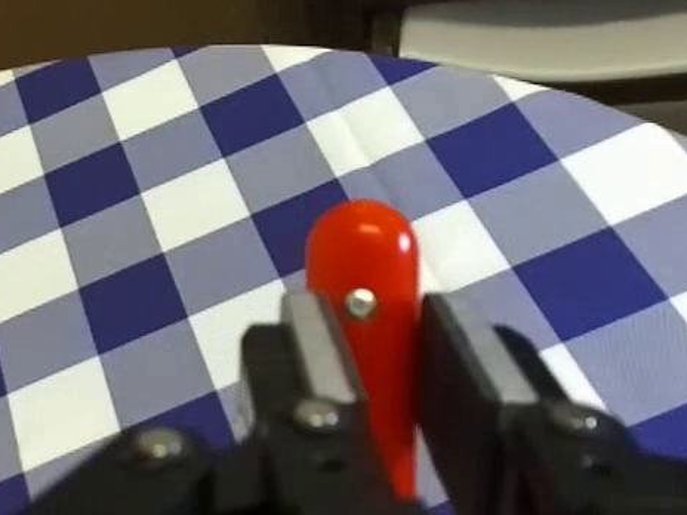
A string stretched from the surface at (473, 398) to the surface at (173, 233) would measure 384 mm.
Checking the surface at (473, 398) against the surface at (57, 320), the farther from the camera turns out to be the surface at (57, 320).
Out of the surface at (515, 207) and the surface at (526, 372), closest to the camera is the surface at (526, 372).
Along the camera's viewing axis, the surface at (173, 233) is 512 mm out.
In this photo, of the surface at (40, 111) and the surface at (17, 367), the one closer to the camera is the surface at (17, 367).
A straight line from the surface at (515, 207) to the surface at (57, 320) would be 212 mm long.
As the crow flies, the surface at (17, 367) to the surface at (40, 111) is 170 mm.
